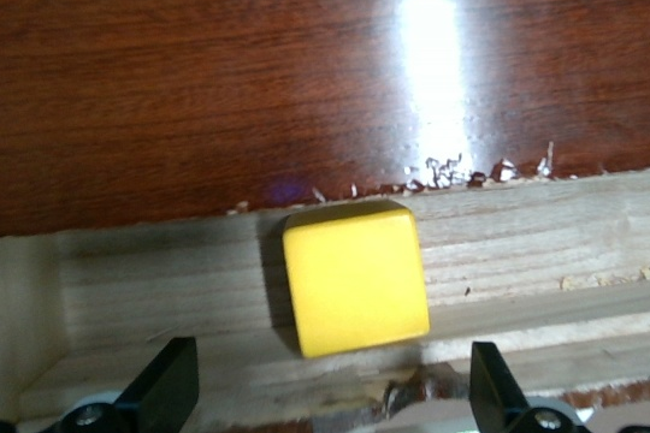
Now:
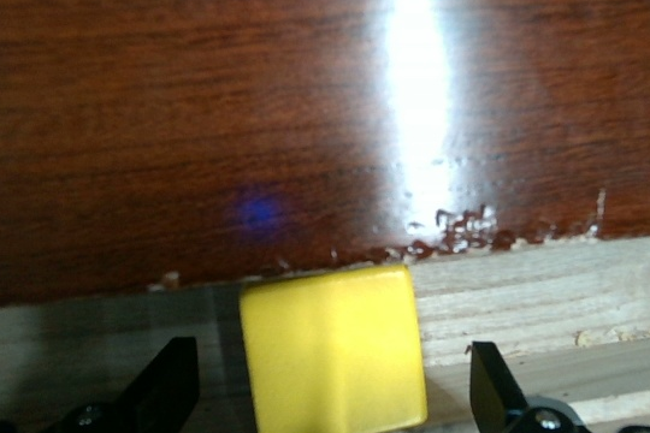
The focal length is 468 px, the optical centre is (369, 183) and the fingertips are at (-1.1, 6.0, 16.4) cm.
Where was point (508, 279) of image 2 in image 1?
[501, 232]
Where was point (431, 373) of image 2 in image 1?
[436, 310]
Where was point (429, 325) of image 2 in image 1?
[434, 271]
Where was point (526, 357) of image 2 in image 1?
[517, 298]
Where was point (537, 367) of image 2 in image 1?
[525, 304]
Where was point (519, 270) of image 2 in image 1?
[510, 224]
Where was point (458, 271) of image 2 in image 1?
[457, 225]
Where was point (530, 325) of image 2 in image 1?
[520, 271]
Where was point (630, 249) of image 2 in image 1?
[606, 207]
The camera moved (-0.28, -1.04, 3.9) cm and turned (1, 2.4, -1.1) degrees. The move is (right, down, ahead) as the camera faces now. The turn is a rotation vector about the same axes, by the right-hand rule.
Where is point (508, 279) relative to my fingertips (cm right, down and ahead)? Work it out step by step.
Same point in image 1: (501, 232)
Lens distortion: small
Without the rotation = (501, 232) rotated by (-1, -2.4, 1.1) degrees = (479, 242)
Shift in y = 242 − 279 = -37 px
Pixels from centre = 242 − 183 = 59 px
Depth = (focal length × move down − pixels from centre × move ahead) ÷ shift = (468 × (-1.04) − 59 × 3.9) ÷ (-37) = (-486.72 − 230.1) ÷ (-37) = -716.82 ÷ (-37) = 19.4 cm
Right of the camera = (x − centre x) × depth ÷ focal length = (508 − 369) × 19.4 ÷ 468 = 5.8 cm
Down from the camera = (y − centre y) × depth ÷ focal length = (279 − 183) × 19.4 ÷ 468 = 4.0 cm
Offset = (right, down, depth) − fingertips = (5.8, 4.0, 19.4) − (-1.1, 6.0, 16.4) = (6.9, -2.0, 3.0) cm
Would the fingertips close on that exact spot? no
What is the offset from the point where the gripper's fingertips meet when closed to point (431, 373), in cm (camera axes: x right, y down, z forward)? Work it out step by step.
Same point in image 1: (436, 310)
Lens distortion: small
Without the rotation = (436, 310) rotated by (-1, -2.4, 1.1) degrees = (414, 319)
Shift in y = 319 − 373 = -54 px
Pixels from centre = 319 − 183 = 136 px
Depth = (focal length × move down − pixels from centre × move ahead) ÷ shift = (468 × (-1.04) − 136 × 3.9) ÷ (-54) = (-486.72 − 530.4) ÷ (-54) = -1017.12 ÷ (-54) = 18.8 cm
Right of the camera = (x − centre x) × depth ÷ focal length = (431 − 369) × 18.8 ÷ 468 = 2.5 cm
Down from the camera = (y − centre y) × depth ÷ focal length = (373 − 183) × 18.8 ÷ 468 = 7.6 cm
Offset = (right, down, depth) − fingertips = (2.5, 7.6, 18.8) − (-1.1, 6.0, 16.4) = (3.6, 1.6, 2.4) cm
Would the fingertips close on that exact spot? no
